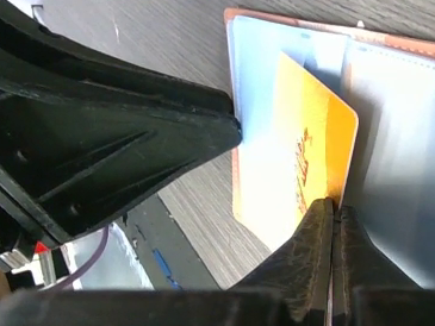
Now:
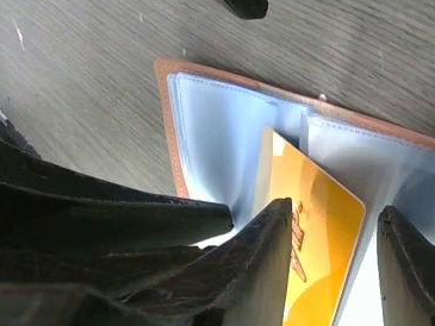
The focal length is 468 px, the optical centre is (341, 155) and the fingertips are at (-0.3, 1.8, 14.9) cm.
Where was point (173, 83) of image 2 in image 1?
[230, 30]
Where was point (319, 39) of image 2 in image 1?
out of view
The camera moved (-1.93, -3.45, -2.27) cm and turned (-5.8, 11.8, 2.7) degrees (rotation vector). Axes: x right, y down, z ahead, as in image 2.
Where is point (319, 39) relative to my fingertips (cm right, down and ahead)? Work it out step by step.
Match in image 1: out of view, so can't triangulate
Depth ≈ 15.4 cm
Right of the camera = (x - centre x) × depth / focal length = (319 - 341) × 15.4 / 468 = -0.7 cm
Down from the camera = (y - centre y) × depth / focal length = (39 - 155) × 15.4 / 468 = -3.8 cm
Offset = (right, down, depth) - fingertips = (-0.7, -3.8, 15.4) - (-0.3, 1.8, 14.9) = (-0.4, -5.6, 0.5) cm
Would closing now pinch that exact spot? no
